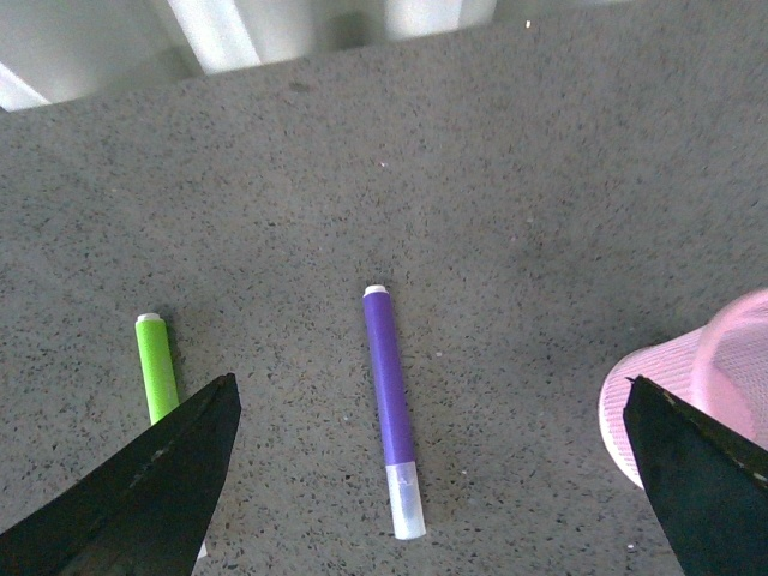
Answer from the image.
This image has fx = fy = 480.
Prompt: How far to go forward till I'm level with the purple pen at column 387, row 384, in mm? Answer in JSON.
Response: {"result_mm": 122}

